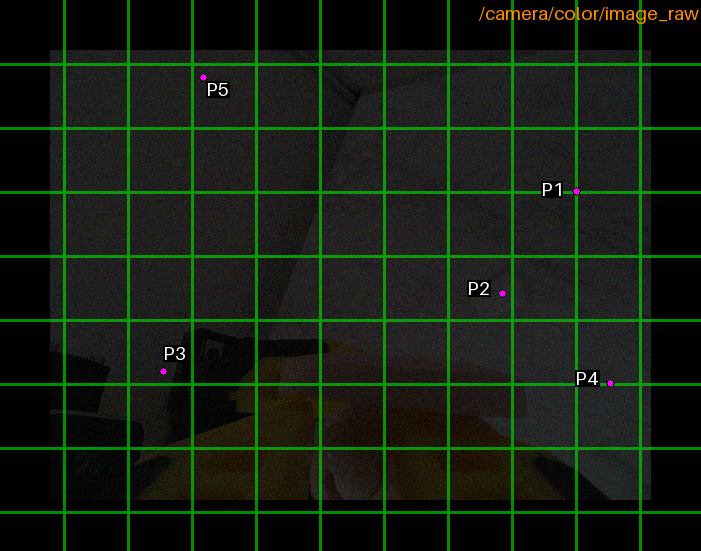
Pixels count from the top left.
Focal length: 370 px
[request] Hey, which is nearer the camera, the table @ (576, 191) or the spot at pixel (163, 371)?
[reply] table @ (576, 191)
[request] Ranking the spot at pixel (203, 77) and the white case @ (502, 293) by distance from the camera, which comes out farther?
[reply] spot at pixel (203, 77)
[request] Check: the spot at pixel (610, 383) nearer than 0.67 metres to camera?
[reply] Yep
